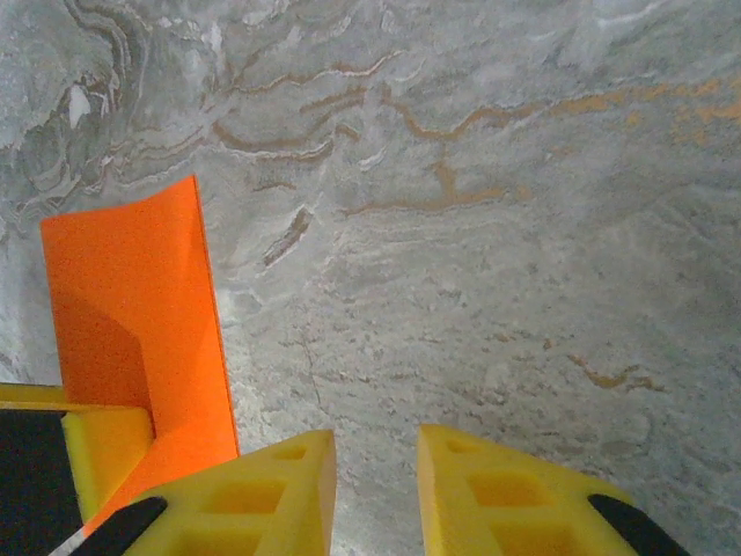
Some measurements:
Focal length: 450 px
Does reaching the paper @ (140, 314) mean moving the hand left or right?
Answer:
left
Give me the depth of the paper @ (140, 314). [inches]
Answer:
7.0
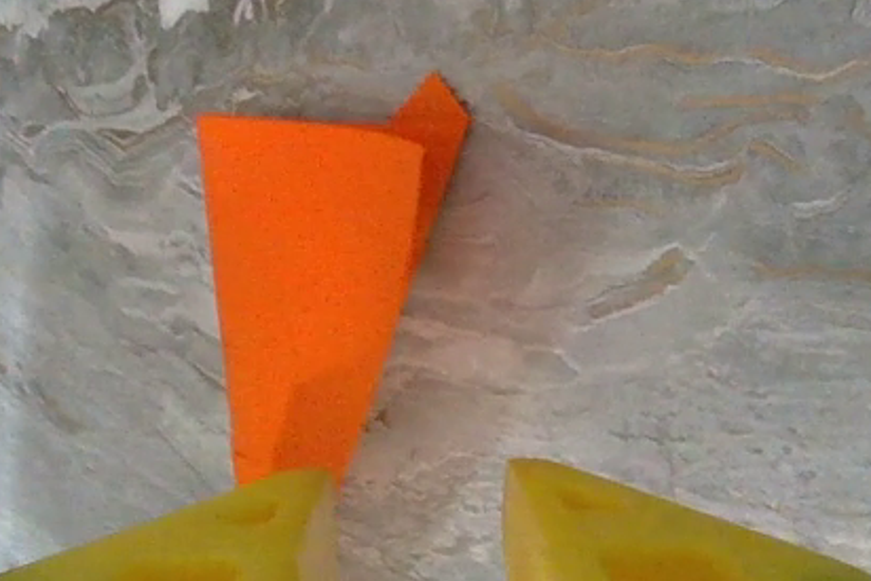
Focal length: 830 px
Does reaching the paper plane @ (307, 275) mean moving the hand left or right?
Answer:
left
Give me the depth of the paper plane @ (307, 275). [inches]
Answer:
7.6
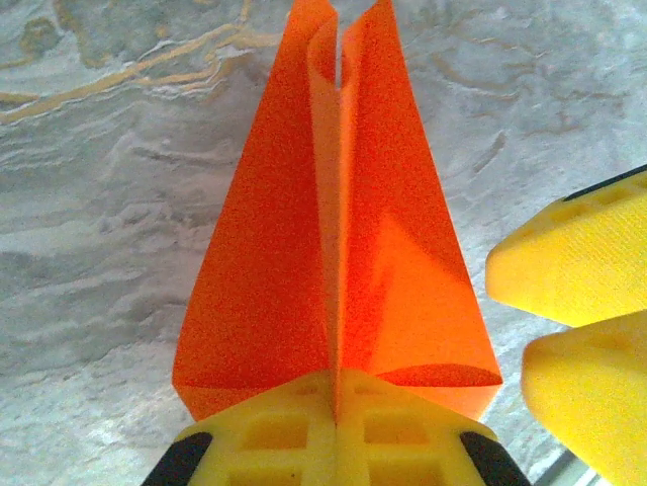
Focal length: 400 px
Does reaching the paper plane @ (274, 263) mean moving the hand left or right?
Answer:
left
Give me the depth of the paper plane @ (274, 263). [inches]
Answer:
4.1
